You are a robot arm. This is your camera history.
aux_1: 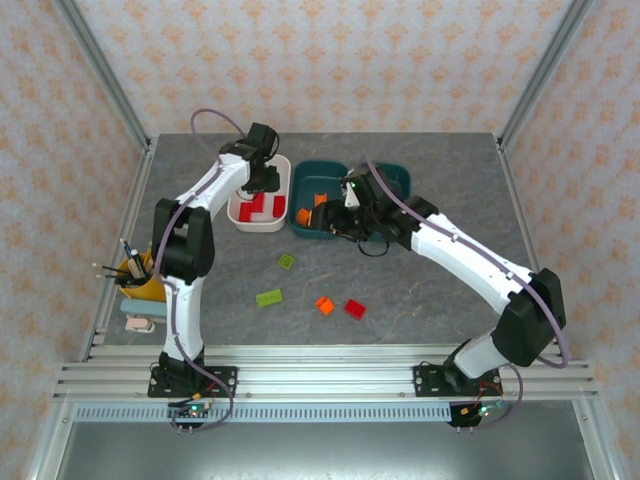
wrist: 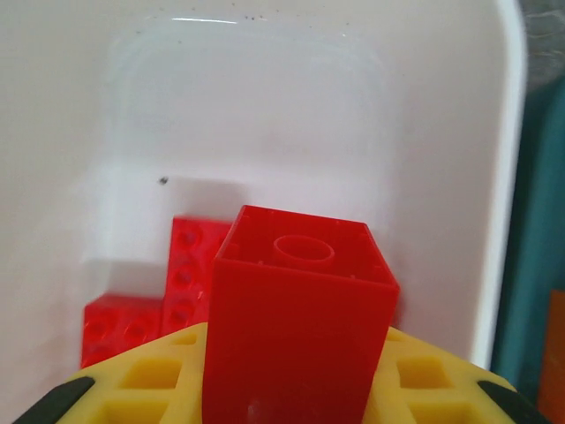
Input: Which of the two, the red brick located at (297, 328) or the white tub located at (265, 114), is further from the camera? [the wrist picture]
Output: The white tub.
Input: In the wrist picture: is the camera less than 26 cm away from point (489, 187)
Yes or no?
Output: Yes.
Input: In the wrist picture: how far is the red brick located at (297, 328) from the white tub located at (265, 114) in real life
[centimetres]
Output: Roughly 12.0 cm.
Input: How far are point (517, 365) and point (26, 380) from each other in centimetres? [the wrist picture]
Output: Roughly 23.5 cm.
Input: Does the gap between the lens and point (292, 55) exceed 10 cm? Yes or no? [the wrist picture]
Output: Yes.
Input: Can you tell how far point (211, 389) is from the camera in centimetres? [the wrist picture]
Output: Roughly 6.0 cm.
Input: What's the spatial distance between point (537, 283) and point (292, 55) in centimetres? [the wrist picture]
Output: Roughly 16.0 cm.
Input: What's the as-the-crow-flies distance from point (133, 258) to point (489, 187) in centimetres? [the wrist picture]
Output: Roughly 14.4 cm.
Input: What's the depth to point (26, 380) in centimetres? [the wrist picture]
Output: Roughly 16.0 cm.
